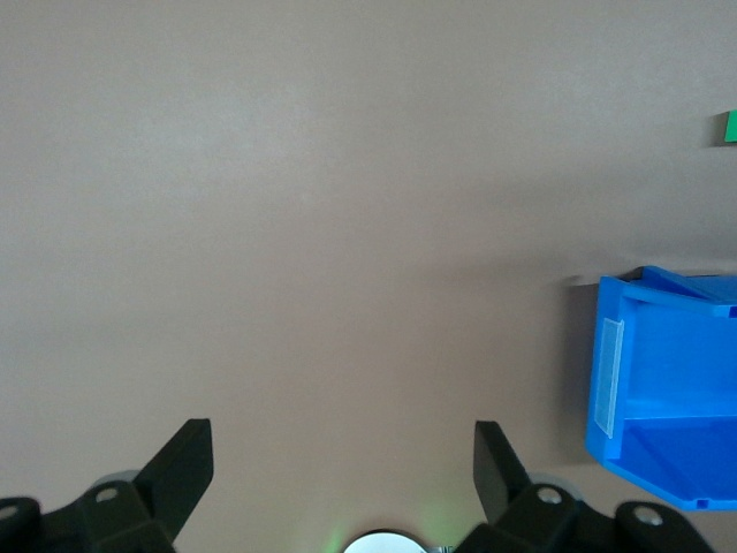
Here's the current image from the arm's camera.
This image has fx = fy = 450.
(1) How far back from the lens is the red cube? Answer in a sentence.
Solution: I can't tell, because I don't see any red cube.
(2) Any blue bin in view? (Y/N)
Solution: Y.
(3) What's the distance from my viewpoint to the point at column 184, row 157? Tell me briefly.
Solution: Depth: 0.564 m.
